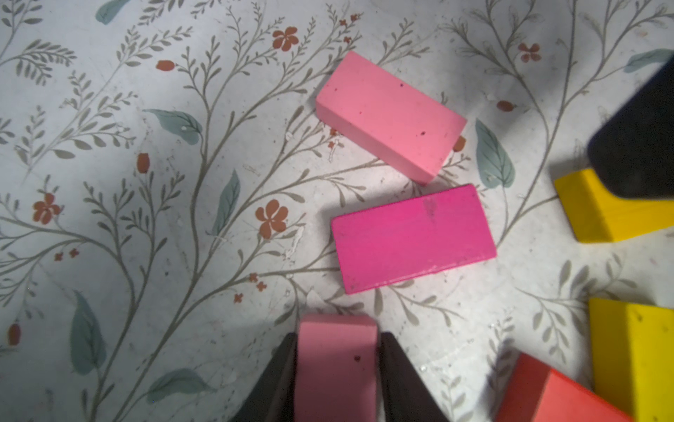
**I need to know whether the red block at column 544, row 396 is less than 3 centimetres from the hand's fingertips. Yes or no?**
no

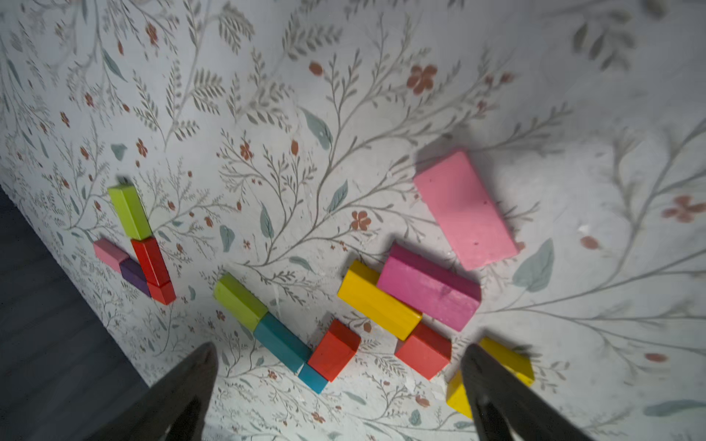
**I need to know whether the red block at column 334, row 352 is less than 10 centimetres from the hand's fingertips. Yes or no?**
no

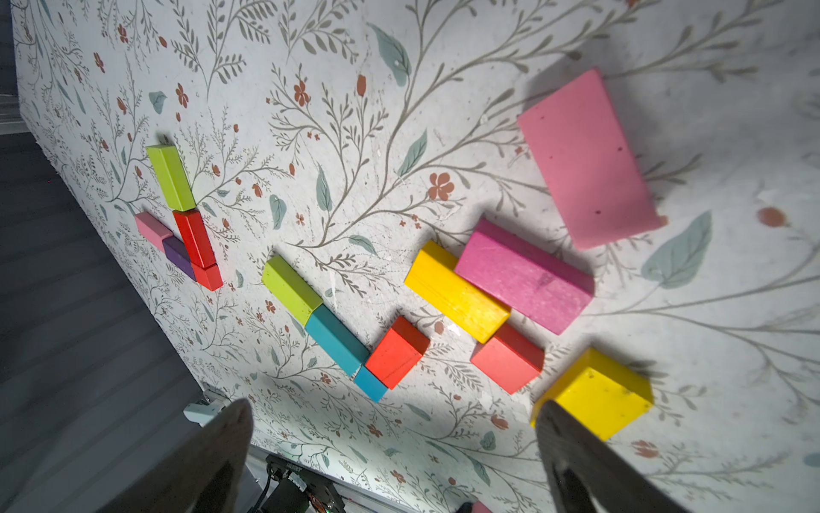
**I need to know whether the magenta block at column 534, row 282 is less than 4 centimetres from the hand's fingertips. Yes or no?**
no

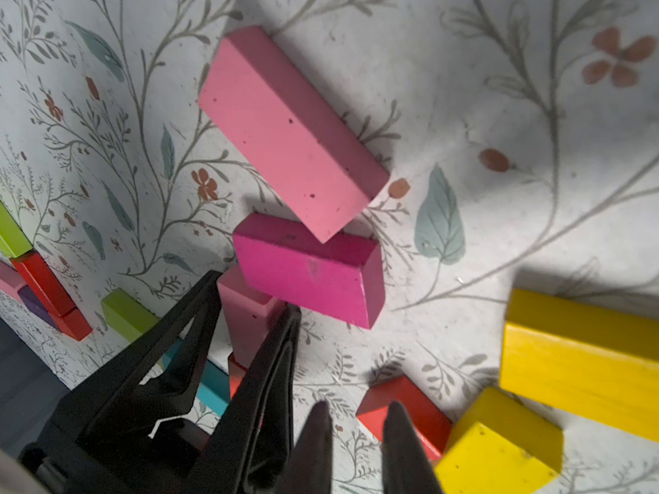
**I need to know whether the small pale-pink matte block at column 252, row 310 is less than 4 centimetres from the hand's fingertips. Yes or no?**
no

